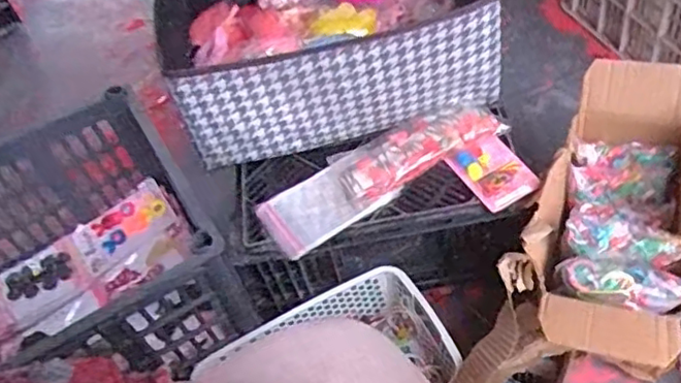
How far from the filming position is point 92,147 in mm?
988

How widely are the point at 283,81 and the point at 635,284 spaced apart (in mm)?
455

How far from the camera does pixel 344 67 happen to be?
0.759 m

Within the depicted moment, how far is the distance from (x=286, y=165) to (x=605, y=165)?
43.5cm

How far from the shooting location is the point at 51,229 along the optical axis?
1.061 metres

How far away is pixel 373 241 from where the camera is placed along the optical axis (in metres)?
0.809

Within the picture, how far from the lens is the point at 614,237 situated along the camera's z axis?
691 mm

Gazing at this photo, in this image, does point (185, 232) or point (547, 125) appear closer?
point (185, 232)

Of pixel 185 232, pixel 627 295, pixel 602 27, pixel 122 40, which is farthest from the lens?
pixel 122 40

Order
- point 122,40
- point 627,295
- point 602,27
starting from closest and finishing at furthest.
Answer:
point 627,295 < point 602,27 < point 122,40

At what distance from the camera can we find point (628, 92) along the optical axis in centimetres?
82.4

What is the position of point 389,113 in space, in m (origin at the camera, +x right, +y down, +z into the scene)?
(0.066, -0.104, 0.847)

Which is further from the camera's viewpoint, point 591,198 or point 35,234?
point 35,234

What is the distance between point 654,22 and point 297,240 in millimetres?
734

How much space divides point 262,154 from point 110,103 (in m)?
0.230

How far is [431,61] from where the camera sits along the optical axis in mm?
782

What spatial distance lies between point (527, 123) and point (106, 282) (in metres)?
0.719

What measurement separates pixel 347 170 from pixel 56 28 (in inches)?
45.24

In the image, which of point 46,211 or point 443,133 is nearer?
point 443,133

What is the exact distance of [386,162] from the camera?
81.5 cm

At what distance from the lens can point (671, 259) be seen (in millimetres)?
662

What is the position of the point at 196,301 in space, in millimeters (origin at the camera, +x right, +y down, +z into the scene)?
(-171, 133, 808)

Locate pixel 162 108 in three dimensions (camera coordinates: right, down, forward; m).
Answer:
(-0.349, -0.165, 1.331)
